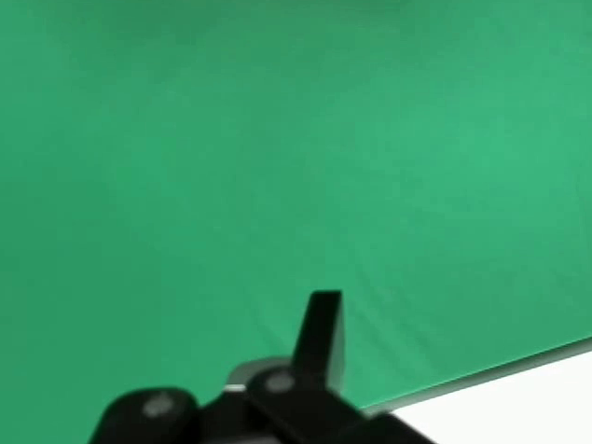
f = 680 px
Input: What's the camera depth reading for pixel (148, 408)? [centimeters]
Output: 10.9cm or so.
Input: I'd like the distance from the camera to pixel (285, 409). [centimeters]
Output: That's 10.9cm.
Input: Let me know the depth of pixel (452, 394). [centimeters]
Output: 47.0cm or so.
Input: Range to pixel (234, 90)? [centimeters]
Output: Approximately 39.6cm.
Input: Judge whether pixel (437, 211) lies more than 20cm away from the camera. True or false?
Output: true
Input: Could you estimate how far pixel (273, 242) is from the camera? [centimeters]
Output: Somewhere near 43.3cm.
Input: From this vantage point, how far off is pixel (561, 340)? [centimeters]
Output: About 44.5cm.
